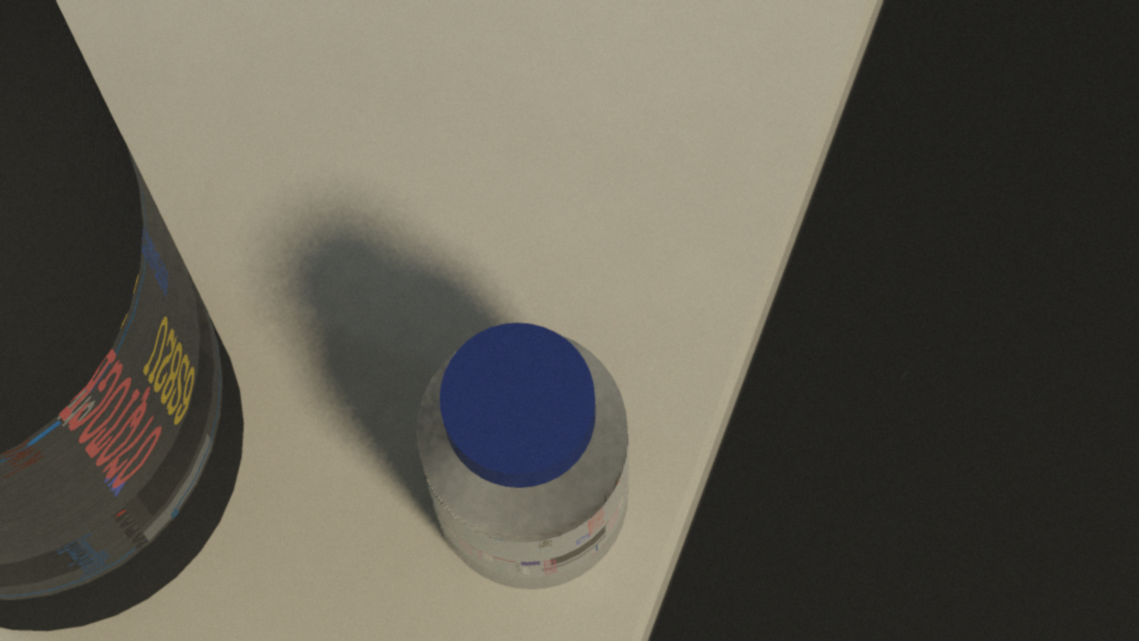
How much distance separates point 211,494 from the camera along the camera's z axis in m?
0.705

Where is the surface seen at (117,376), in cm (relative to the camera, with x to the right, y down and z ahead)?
(-8.0, 1.0, 58.7)

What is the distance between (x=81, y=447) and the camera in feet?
1.957

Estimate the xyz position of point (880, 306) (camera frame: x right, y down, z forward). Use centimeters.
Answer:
(14.7, -0.7, 156.5)

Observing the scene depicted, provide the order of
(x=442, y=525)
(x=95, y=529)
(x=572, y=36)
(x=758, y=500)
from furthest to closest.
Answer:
1. (x=758, y=500)
2. (x=572, y=36)
3. (x=442, y=525)
4. (x=95, y=529)

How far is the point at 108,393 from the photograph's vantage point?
0.588 m

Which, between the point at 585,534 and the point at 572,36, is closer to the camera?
the point at 585,534

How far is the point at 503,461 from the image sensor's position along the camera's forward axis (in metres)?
0.634

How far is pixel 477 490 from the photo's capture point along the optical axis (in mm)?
652

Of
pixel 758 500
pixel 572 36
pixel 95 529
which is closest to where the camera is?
pixel 95 529

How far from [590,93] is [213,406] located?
12.5 centimetres

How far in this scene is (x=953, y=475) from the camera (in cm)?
154.3

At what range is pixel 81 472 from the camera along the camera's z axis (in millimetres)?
609

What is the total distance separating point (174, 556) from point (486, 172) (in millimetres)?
113

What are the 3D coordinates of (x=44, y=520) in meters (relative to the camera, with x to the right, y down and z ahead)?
(-0.099, 0.038, 0.622)

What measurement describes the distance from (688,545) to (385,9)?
31.81 inches

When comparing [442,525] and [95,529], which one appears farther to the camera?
[442,525]

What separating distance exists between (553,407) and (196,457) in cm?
8.3

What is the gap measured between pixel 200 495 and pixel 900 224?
36.00 inches

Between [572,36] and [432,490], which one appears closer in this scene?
[432,490]

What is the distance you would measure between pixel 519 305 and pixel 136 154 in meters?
0.094

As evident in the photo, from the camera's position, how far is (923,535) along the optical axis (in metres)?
1.536

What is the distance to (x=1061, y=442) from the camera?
1546 millimetres
